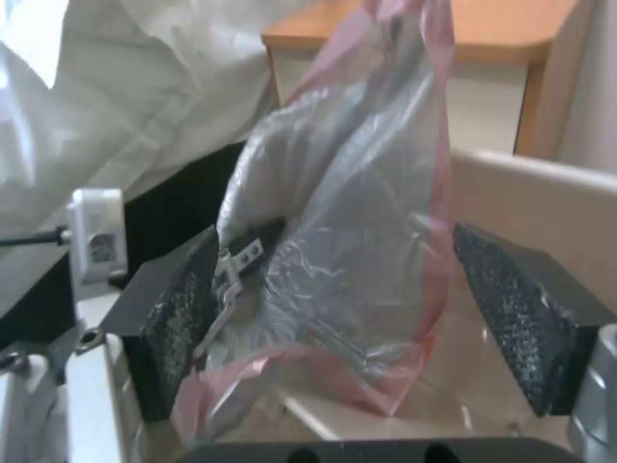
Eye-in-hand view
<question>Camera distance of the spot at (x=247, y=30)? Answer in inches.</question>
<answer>21.8 inches</answer>
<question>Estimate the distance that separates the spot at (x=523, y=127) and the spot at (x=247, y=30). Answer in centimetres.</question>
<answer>44.7 centimetres</answer>
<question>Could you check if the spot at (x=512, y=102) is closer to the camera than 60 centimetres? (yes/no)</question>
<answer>Yes</answer>
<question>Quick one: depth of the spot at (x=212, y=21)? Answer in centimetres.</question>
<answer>49.9 centimetres</answer>
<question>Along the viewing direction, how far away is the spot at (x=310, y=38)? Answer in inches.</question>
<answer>17.4 inches</answer>
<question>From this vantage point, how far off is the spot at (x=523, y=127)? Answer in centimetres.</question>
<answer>31.4 centimetres</answer>
